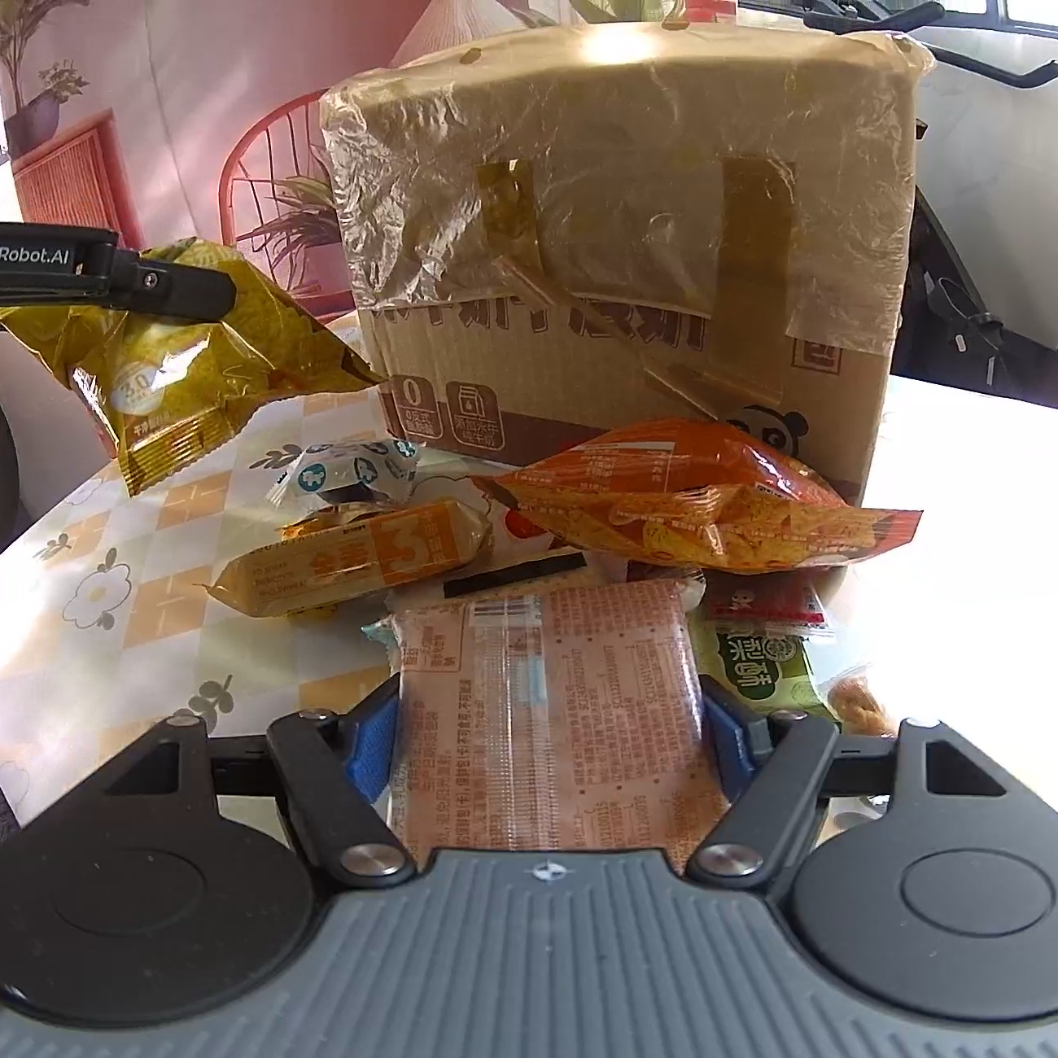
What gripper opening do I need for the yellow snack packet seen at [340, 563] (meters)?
0.030 meters
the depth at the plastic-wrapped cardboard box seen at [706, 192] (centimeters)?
20.1 centimeters
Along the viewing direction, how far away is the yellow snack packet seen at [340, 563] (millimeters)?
237 millimeters
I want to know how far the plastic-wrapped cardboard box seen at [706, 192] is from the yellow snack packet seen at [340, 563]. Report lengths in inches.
8.1 inches
